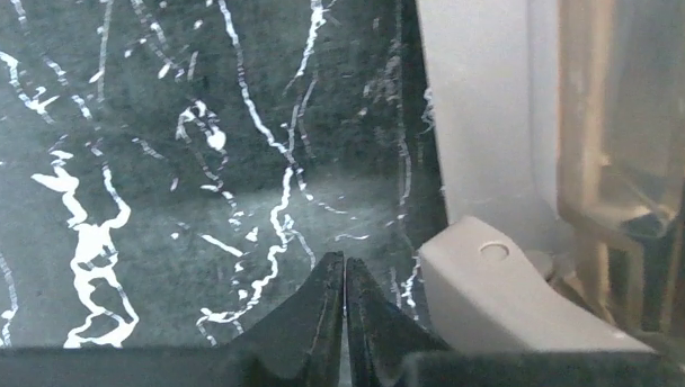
The real-world distance between the surface at column 497, row 179 and the surface at column 177, row 100 is approximately 12.1 centimetres.
The depth at the surface at column 177, row 100 is 16.7 centimetres.
The surface at column 147, row 197 is at a depth of 18.1 centimetres.
The straight-line distance between the surface at column 425, row 200 and the surface at column 147, row 197 is 10.9 centimetres.
In this image, the depth of the surface at column 199, row 237 is roughly 19.2 centimetres.
In camera coordinates, the surface at column 332, row 227 has a depth of 20.0 centimetres.
